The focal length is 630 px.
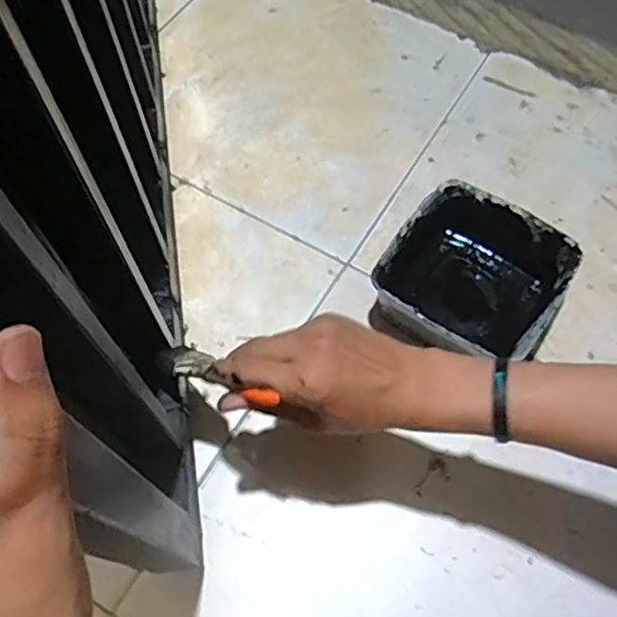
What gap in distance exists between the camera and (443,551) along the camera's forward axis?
548 mm

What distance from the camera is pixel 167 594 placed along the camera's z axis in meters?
0.527

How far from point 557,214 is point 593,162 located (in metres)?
0.095

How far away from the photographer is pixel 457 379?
1.386 feet

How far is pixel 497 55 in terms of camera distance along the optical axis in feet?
2.742

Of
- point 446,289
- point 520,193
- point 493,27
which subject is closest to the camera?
point 446,289

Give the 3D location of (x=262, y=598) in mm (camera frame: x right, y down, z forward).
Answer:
(-39, 245, 529)

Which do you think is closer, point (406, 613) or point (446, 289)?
point (406, 613)

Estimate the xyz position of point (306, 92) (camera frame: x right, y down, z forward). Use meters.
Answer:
(-0.003, -0.276, 0.801)

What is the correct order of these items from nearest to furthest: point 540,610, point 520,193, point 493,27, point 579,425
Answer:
point 579,425 < point 540,610 < point 520,193 < point 493,27

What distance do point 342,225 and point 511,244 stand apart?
0.183 m

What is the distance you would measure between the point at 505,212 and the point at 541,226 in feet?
0.125

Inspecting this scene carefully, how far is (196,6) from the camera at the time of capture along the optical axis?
872mm

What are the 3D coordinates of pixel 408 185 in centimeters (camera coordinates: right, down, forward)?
(11.7, -14.3, 73.0)

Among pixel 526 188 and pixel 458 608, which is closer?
pixel 458 608

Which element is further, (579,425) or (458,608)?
(458,608)

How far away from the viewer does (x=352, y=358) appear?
1.370 ft

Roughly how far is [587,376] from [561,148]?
0.461m

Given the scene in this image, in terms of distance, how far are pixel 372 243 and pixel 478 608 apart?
373mm

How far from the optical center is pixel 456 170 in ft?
2.435

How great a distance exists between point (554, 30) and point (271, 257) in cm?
60.4

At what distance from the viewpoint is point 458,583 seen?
537 millimetres

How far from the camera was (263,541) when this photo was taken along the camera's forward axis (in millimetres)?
552
